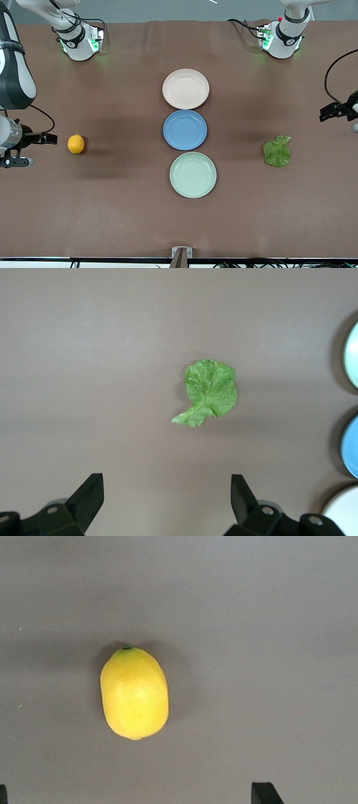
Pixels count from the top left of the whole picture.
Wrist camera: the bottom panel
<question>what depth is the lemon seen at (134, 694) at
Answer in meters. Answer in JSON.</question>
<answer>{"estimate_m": 0.362}</answer>
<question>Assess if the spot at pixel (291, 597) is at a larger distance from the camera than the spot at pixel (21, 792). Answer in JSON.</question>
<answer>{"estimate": false}</answer>
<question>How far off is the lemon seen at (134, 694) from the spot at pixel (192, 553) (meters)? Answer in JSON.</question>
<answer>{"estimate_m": 0.138}</answer>
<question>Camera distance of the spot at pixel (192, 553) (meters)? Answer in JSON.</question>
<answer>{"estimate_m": 0.373}</answer>
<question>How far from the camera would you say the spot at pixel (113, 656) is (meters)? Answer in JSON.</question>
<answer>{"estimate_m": 0.379}</answer>
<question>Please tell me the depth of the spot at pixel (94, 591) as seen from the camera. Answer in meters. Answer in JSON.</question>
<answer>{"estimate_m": 0.381}</answer>
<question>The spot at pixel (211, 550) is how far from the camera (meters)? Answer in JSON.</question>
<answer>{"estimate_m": 0.373}</answer>
